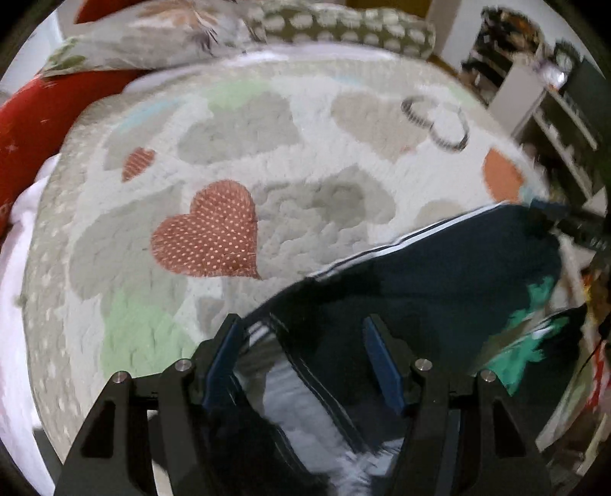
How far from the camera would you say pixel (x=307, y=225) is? The distance between the lens and pixel (x=307, y=225) is 0.176m.
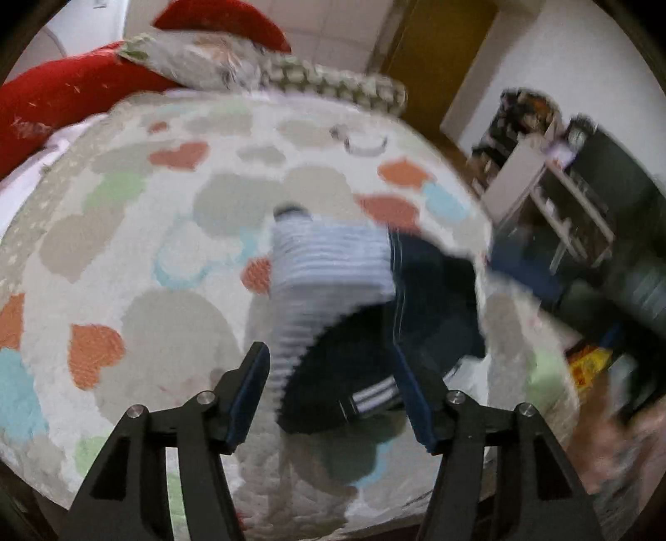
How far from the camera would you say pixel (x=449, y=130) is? The distance between the lens and pixel (x=449, y=130) is 2.432m.
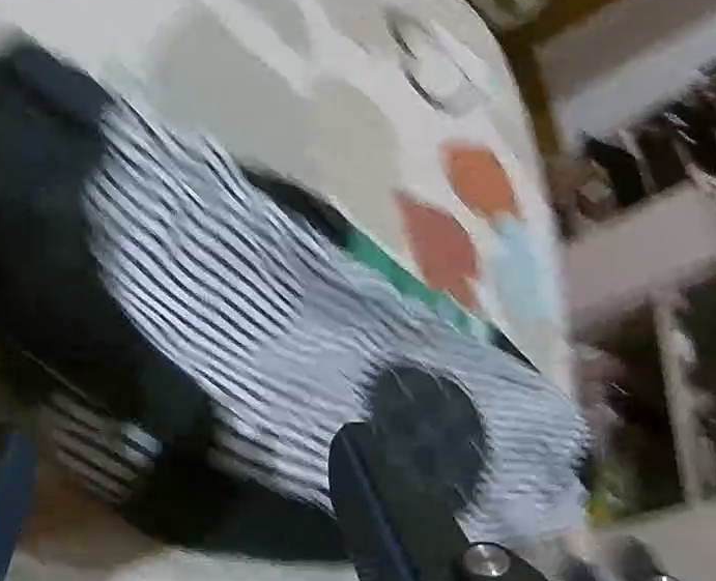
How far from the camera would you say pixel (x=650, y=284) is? The distance between the lens and pixel (x=650, y=284) is 1.665m.
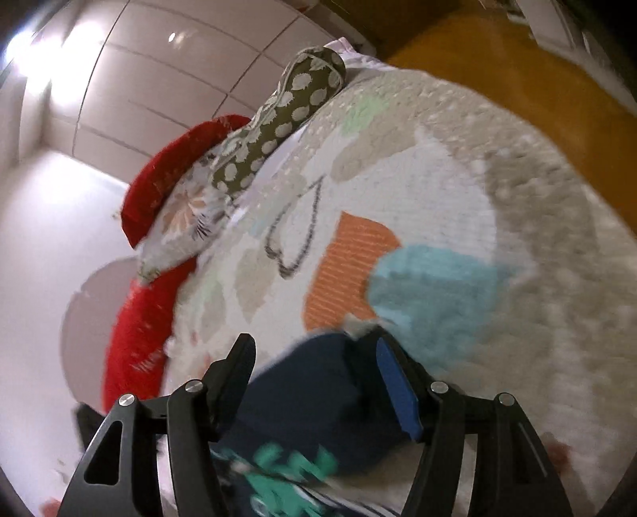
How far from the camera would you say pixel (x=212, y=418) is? The distance between the lens and pixel (x=212, y=418) is 0.063m.
